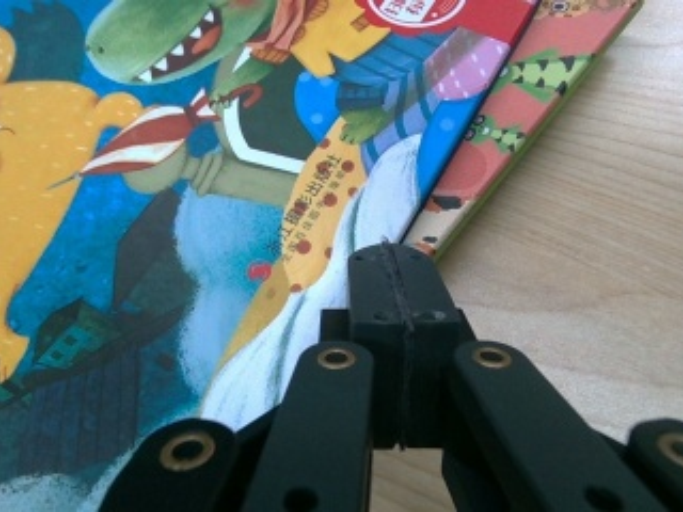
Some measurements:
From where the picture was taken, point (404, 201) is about 10.0 cm away.
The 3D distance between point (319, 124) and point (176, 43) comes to 5.3 cm.
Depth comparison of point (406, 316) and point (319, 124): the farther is point (319, 124).
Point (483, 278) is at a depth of 13.0 cm.
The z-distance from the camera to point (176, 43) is 13.0 cm.
